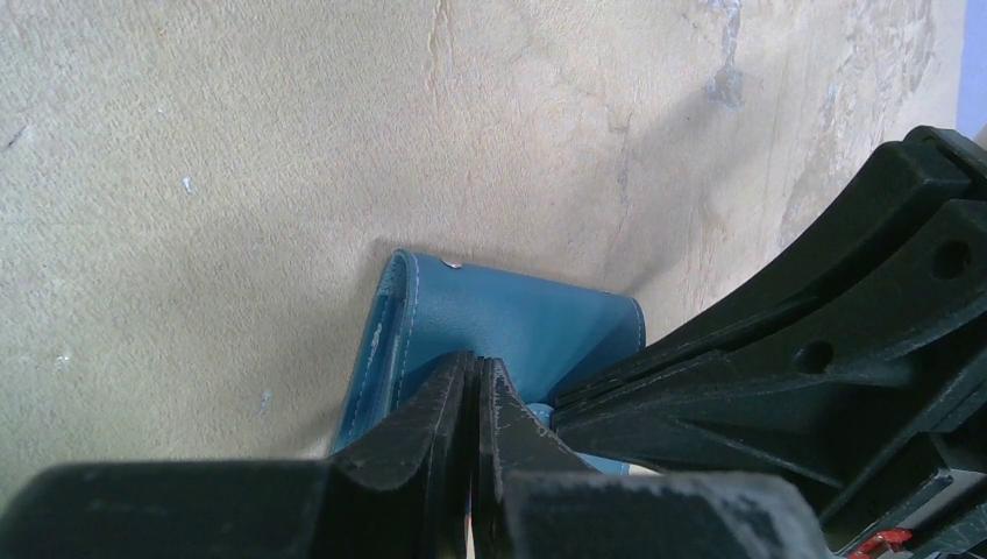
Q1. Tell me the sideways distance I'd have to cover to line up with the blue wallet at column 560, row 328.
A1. 3 cm to the right to line up with the blue wallet at column 560, row 328.

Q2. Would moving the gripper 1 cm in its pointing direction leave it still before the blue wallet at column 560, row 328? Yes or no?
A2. Yes.

